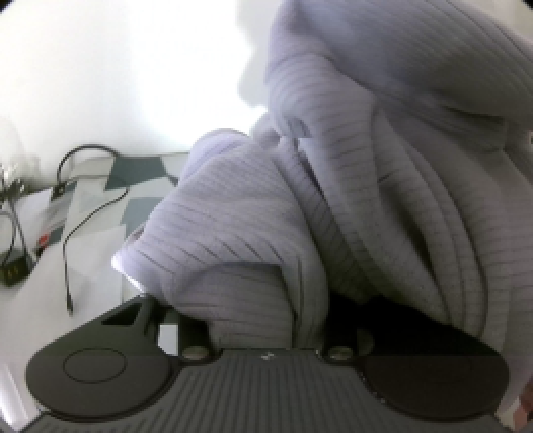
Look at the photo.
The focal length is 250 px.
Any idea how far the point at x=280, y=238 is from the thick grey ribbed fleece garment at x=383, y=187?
approx. 35mm
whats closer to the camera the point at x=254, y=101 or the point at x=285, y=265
the point at x=285, y=265
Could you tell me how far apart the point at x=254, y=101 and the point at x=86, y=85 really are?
approx. 269mm
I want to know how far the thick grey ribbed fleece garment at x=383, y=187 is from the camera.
approx. 70mm
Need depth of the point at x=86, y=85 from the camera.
approx. 258mm
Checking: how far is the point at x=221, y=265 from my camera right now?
approx. 71mm
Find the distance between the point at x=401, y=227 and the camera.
approx. 70mm
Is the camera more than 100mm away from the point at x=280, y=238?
no
